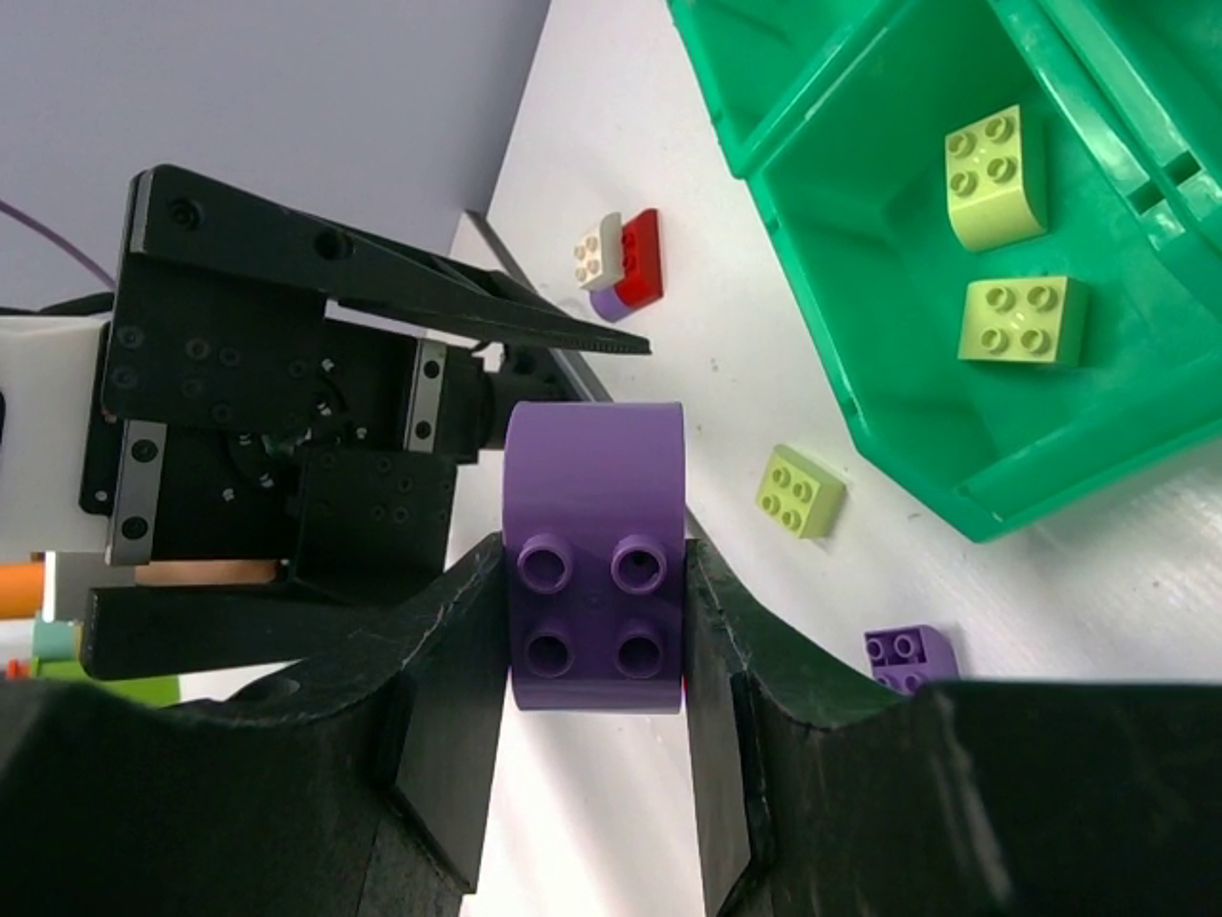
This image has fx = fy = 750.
Prompt: Which way would you flick the purple brick at [604, 300], left or right from the camera's view, to widen its gap to the yellow-green brick at [799, 495]?
Response: left

Prompt: If you traced a finger across the picture starting from its left side, would it hit the purple lego at [596, 545] after the yellow-green brick at [799, 495]?
Response: no

Prompt: With depth measured from the camera, does `depth(the yellow-green brick at [799, 495]) < depth(the purple lego at [596, 545])` hold?
Response: no

Prompt: Suppose a cable pulls the purple lego at [596, 545] and the purple brick at [604, 300] toward the lens at the same speed. Does the purple brick at [604, 300] arrive first?
Response: no

